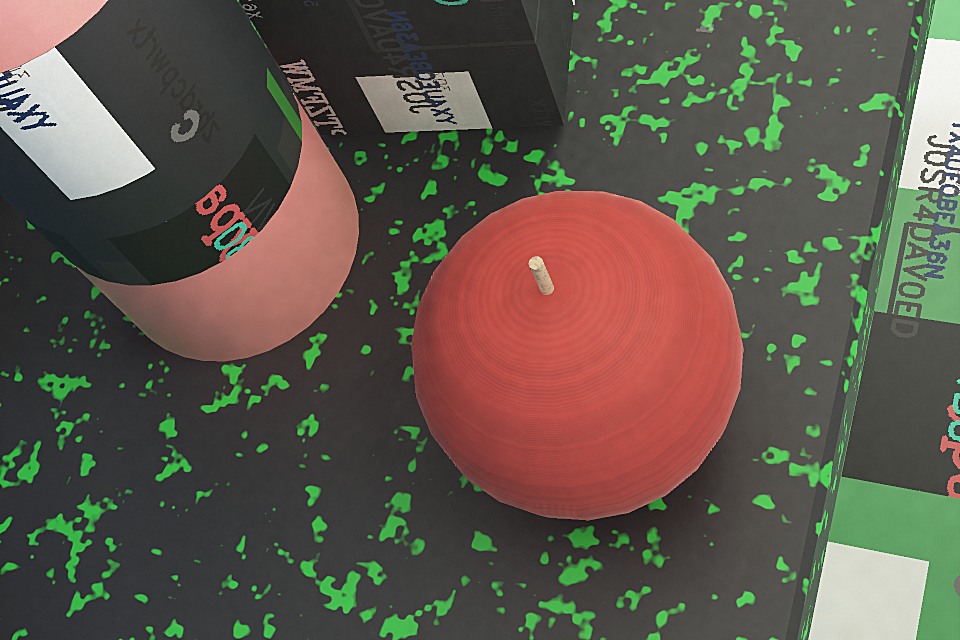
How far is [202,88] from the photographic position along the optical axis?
0.915 ft

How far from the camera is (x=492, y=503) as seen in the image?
321 mm

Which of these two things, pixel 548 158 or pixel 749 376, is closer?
pixel 749 376

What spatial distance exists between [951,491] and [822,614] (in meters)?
0.112

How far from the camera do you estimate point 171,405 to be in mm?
349

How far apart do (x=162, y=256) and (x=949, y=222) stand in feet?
2.697

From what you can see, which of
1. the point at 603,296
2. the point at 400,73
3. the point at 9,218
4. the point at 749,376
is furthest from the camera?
the point at 9,218

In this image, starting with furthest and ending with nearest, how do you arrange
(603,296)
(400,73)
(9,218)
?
(9,218)
(400,73)
(603,296)

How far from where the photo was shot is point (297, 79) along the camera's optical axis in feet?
1.141

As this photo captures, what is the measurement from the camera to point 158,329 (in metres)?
0.339

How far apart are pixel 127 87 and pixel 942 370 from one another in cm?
81.5

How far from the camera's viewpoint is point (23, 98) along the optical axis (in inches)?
10.02

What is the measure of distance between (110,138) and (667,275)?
3.99 inches

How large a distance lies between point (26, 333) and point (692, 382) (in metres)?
0.173

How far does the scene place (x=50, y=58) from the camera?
0.816 feet

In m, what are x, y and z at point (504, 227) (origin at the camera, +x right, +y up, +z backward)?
(0.005, 0.017, -0.284)

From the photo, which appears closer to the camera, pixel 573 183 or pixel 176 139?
pixel 176 139

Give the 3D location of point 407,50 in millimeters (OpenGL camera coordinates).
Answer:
(-16, 58, -333)

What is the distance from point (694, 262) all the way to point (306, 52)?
0.351 ft

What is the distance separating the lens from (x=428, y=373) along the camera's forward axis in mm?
284

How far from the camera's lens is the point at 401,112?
35.7 centimetres

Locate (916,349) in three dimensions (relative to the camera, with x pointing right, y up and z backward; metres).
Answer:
(0.284, -0.019, -1.001)

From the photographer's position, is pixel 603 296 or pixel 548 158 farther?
pixel 548 158
